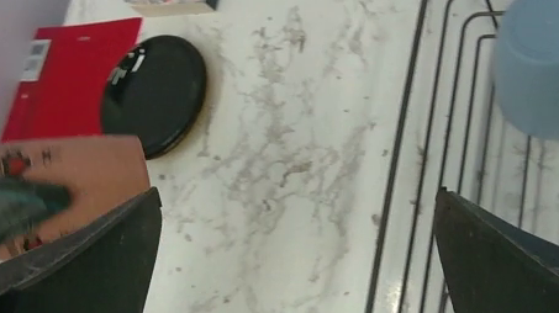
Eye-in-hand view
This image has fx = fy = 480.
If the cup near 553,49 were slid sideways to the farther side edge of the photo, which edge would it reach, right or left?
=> Left.
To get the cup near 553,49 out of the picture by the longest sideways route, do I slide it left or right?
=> Left.
